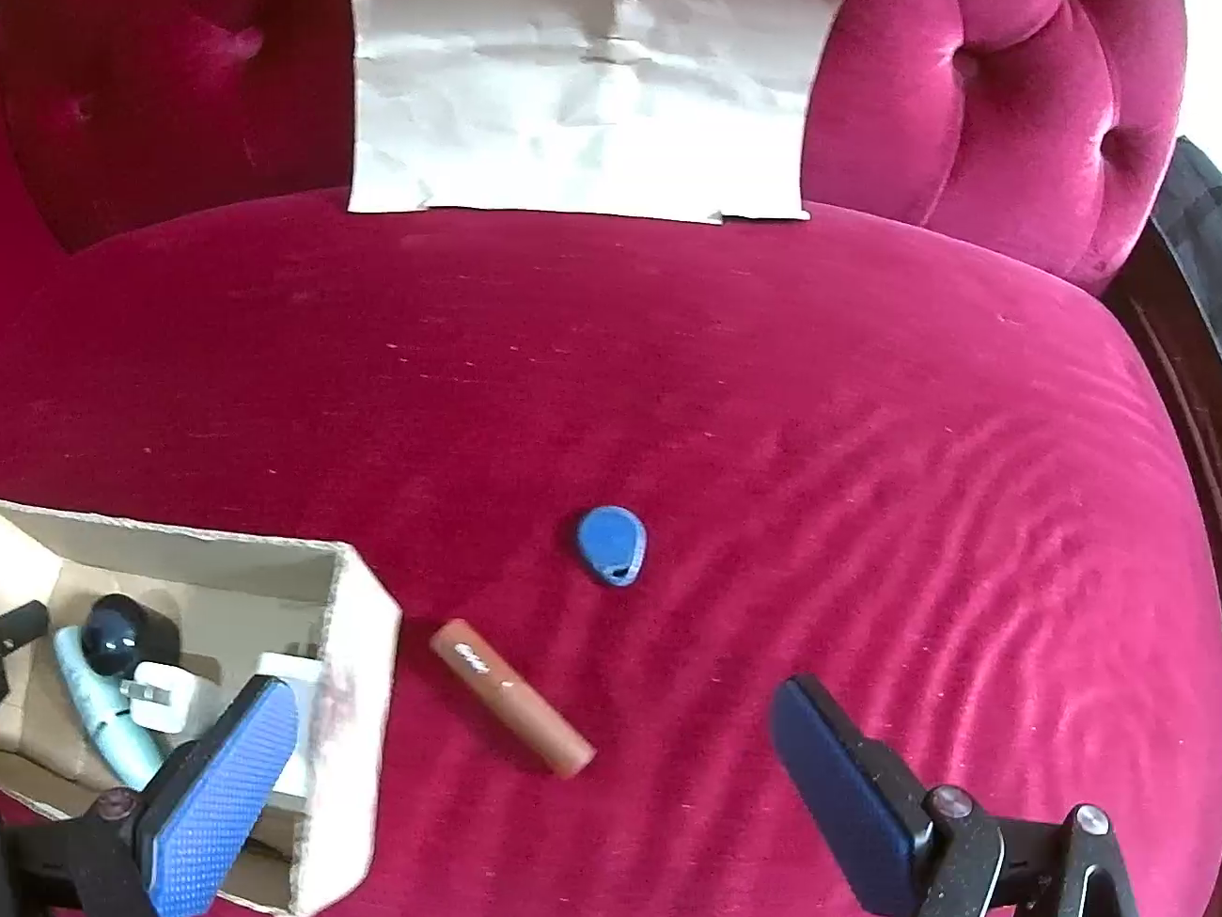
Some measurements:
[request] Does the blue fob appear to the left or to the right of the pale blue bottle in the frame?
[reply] right
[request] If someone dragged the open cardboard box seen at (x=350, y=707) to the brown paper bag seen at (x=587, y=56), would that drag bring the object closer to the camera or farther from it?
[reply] farther
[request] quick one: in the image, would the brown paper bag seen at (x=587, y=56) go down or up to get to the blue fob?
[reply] down
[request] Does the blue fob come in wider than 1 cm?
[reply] yes
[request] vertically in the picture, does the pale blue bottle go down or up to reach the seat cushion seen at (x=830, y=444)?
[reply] up
